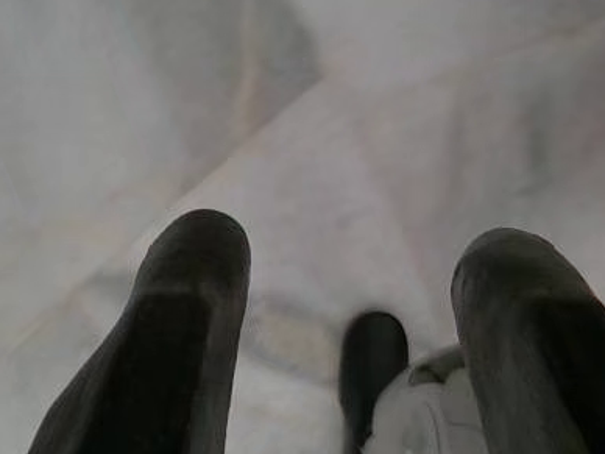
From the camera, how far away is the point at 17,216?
67.2cm

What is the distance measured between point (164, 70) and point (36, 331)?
1.006ft

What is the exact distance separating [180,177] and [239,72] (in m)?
0.13

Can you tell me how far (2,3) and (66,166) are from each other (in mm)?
188

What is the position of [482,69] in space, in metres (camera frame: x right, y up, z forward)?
(0.190, 0.166, 0.669)

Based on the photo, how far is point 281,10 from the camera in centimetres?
67.2

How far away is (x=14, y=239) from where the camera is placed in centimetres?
67.2

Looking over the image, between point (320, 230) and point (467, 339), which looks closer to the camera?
point (467, 339)

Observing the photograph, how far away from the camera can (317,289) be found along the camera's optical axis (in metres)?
0.66

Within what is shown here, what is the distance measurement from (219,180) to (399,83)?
0.708 feet

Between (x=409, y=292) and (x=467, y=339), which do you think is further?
(x=409, y=292)

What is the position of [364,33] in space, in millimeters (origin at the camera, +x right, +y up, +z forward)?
(65, 203, 670)

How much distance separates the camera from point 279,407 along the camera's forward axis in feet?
2.17

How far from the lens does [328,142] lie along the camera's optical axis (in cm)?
66.8

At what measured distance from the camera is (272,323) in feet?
2.18

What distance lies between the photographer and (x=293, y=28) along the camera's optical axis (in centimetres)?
67.1

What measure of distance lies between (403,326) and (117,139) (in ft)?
1.18

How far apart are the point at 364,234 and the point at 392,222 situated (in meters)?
0.03

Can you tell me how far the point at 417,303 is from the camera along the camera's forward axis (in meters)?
0.66

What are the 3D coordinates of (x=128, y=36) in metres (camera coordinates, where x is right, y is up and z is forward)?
(-0.184, 0.201, 0.674)

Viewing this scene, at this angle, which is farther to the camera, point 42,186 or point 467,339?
point 42,186
